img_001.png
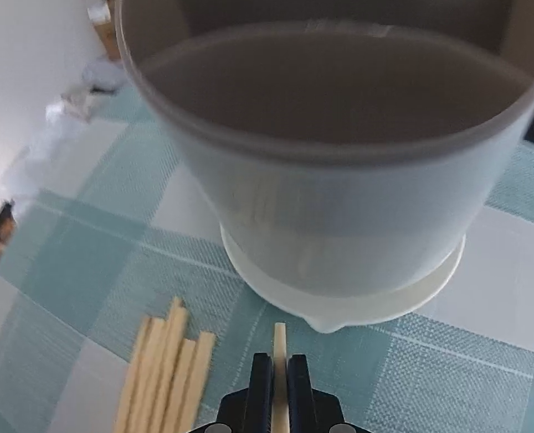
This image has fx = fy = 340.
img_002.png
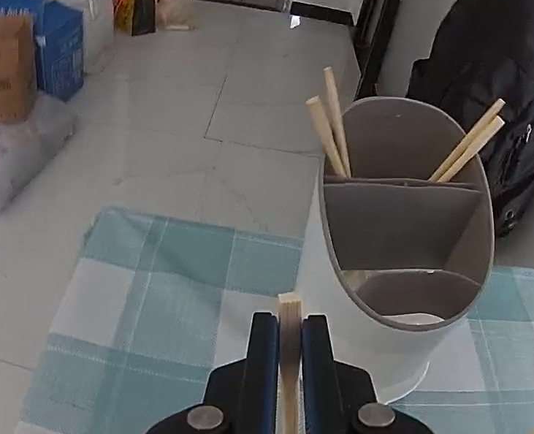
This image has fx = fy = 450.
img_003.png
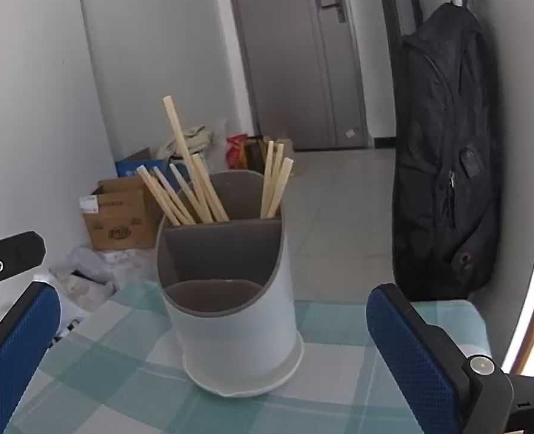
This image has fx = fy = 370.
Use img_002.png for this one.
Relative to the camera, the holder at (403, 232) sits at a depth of 26.5 cm.
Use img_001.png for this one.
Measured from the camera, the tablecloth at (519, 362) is 11.3 cm away.
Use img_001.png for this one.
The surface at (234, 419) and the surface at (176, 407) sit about 6.3 cm from each other.
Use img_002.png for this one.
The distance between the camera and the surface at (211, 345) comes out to 30.9 cm.
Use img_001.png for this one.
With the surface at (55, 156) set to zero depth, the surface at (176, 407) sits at -59.4 cm.
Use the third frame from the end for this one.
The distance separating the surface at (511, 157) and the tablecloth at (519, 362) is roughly 12.8 cm.
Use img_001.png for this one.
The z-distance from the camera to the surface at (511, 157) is 17.5 cm.
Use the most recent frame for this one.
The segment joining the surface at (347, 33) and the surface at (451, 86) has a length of 211.7 cm.
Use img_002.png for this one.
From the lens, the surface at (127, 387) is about 27.1 cm away.
